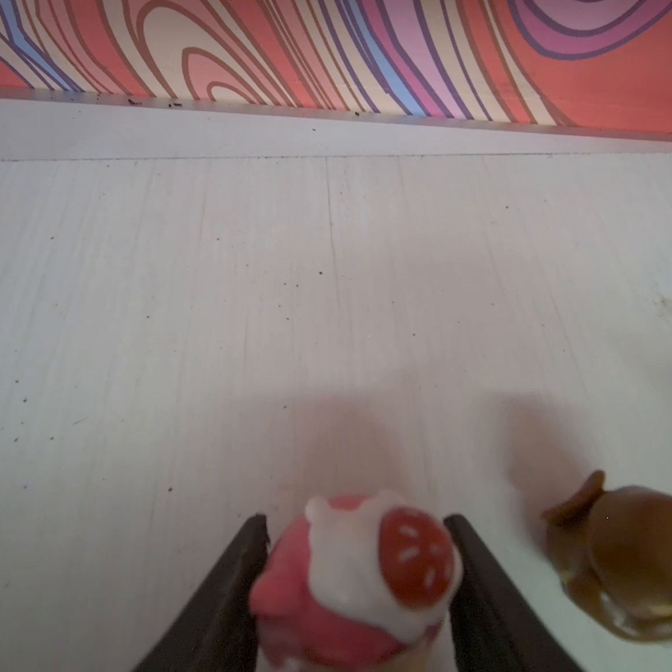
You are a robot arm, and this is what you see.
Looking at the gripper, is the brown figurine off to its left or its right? It's right for the brown figurine.
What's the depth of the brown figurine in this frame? The camera is 0.082 m from the brown figurine.
